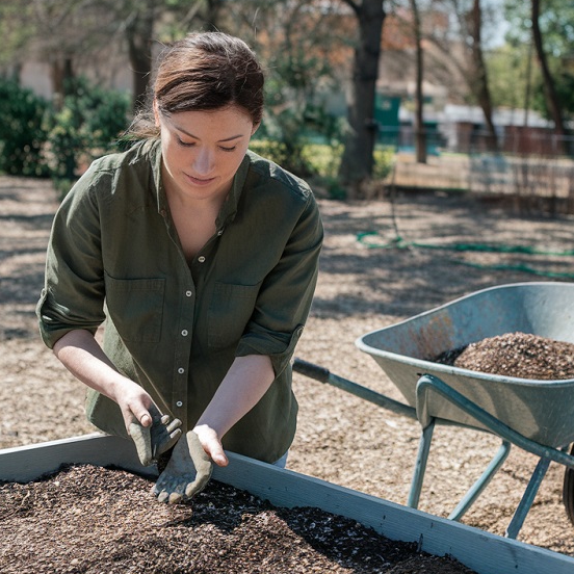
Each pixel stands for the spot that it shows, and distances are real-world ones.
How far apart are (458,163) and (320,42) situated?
319 centimetres

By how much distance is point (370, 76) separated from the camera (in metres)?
15.2

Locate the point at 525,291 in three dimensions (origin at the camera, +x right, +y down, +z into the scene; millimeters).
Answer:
(933, 19, 3656)

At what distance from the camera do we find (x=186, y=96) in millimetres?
1842

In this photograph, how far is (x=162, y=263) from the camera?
6.96 feet

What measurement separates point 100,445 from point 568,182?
42.3 ft

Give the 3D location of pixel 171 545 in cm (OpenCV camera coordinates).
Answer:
(-25, 55, 199)

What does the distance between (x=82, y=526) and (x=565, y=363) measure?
66.6 inches

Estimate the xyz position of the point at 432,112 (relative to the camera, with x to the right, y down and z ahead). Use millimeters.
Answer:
(9384, -11262, 60629)

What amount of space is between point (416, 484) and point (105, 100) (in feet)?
46.1

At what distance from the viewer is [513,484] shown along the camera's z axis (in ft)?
12.5

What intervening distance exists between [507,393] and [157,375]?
3.19 feet

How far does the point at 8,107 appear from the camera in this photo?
17.1 metres

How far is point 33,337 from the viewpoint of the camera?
19.5 ft

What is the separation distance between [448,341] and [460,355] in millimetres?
154

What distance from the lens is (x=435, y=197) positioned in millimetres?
16399

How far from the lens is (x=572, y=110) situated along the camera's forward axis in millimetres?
38330

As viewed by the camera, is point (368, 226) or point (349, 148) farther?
point (349, 148)

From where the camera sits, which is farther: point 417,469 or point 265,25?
point 265,25

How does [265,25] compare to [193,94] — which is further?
[265,25]

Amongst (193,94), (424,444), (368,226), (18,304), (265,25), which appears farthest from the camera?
(265,25)

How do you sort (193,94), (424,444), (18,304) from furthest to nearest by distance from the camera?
(18,304) > (424,444) > (193,94)

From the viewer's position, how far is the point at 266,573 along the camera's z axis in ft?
6.33
